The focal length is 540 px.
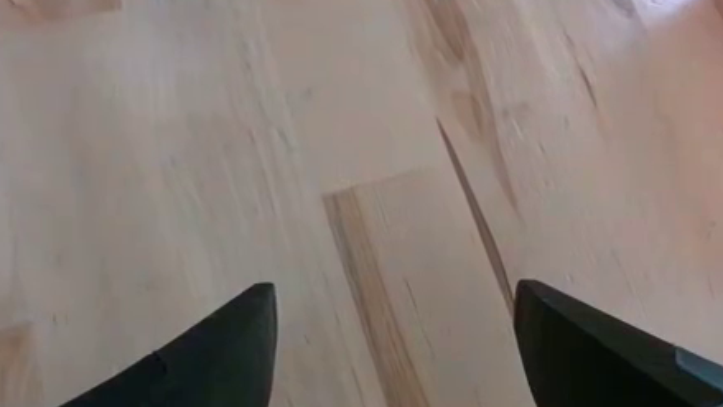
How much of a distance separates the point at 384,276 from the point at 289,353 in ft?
0.116

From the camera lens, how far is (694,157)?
18.1 cm

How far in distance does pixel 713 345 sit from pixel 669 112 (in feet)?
0.256

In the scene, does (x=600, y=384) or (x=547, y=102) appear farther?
(x=547, y=102)

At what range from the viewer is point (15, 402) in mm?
137

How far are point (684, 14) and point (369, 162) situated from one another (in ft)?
0.438

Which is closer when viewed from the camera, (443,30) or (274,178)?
(274,178)

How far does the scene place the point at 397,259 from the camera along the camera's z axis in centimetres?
16.0

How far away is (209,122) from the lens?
0.167 metres

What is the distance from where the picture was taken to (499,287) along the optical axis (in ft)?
0.526

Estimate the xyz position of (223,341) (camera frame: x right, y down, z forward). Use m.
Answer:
(-0.021, 0.021, 0.078)

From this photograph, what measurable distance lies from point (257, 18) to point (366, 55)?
38 mm

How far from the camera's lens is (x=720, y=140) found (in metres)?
0.184

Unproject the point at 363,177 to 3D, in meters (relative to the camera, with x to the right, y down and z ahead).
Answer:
(0.000, -0.008, 0.166)

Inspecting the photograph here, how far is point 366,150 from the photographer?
0.169 meters

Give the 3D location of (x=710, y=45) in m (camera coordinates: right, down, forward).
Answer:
(0.127, -0.058, 0.196)

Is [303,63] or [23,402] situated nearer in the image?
[23,402]

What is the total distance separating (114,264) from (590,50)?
17.1 cm

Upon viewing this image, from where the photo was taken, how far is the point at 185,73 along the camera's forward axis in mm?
171

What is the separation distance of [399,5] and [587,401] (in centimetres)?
14.5

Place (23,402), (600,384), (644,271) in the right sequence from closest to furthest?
(600,384) < (23,402) < (644,271)

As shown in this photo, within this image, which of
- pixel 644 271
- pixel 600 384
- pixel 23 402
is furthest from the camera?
pixel 644 271

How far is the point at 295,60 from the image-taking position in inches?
6.94
